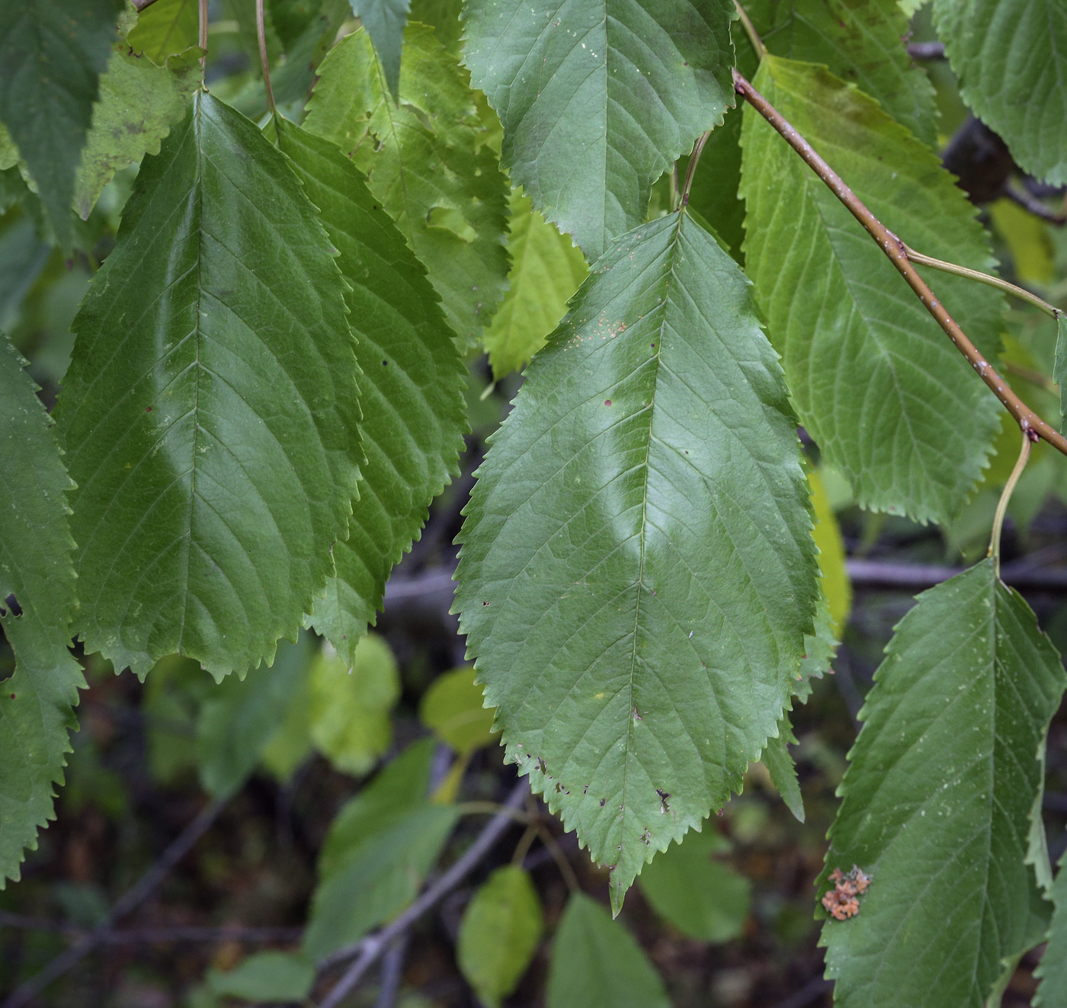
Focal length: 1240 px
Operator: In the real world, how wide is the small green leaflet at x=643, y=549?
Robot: 0.053 meters
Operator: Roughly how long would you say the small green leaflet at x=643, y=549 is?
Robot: 0.105 meters
